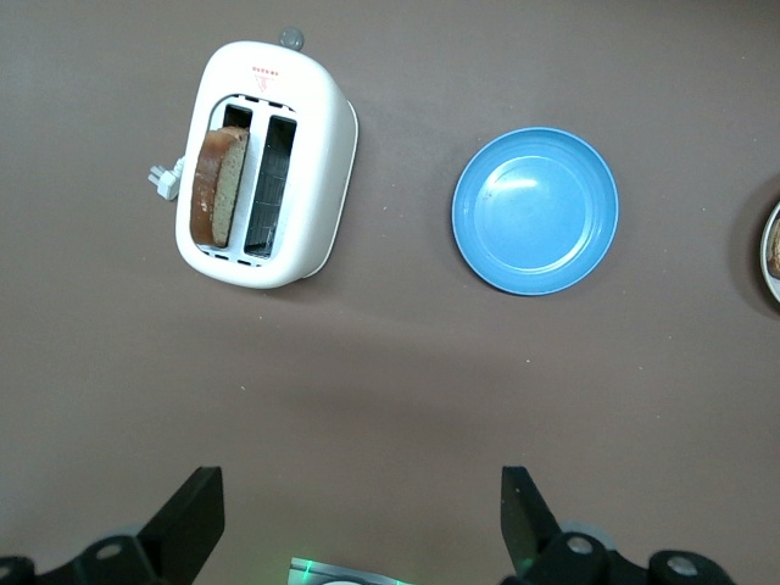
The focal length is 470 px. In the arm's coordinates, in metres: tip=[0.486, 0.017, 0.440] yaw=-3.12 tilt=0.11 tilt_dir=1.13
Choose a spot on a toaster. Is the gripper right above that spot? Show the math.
Toaster: pixel (263, 88)
Where the gripper would land: (402, 282)
Gap right in the picture ~ -0.115 m
Gap up in the picture ~ 0.201 m
Picture right, in the arm's axes = (cos(yaw), sin(yaw)) = (cos(-3.12), sin(-3.12)) = (-1.000, -0.022)
Picture up, in the arm's axes = (-sin(yaw), cos(yaw)) = (0.022, -1.000)
Move = gap right * picture right + gap up * picture up = -0.115 * (-1.000, -0.022) + 0.201 * (0.022, -1.000) = (0.119, -0.198) m
New position = tip + move = (0.486, 0.017) + (0.119, -0.198) = (0.605, -0.181) m
Distance to move = sqrt(0.119**2 + (-0.198)**2) = 0.231 m
Lined up (within 0.02 m)? 0.231 >= 0.02, so no
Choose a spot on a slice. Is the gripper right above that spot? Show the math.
Slice: pixel (223, 151)
Where the gripper would land: (402, 282)
Gap right in the picture ~ -0.138 m
Gap up in the picture ~ 0.141 m
Picture right, in the arm's axes = (cos(yaw), sin(yaw)) = (cos(-3.12), sin(-3.12)) = (-1.000, -0.022)
Picture up, in the arm's axes = (-sin(yaw), cos(yaw)) = (0.022, -1.000)
Move = gap right * picture right + gap up * picture up = -0.138 * (-1.000, -0.022) + 0.141 * (0.022, -1.000) = (0.141, -0.138) m
New position = tip + move = (0.486, 0.017) + (0.141, -0.138) = (0.627, -0.121) m
Distance to move = sqrt(0.141**2 + (-0.138)**2) = 0.197 m
Lined up (within 0.02 m)? 0.197 >= 0.02, so no
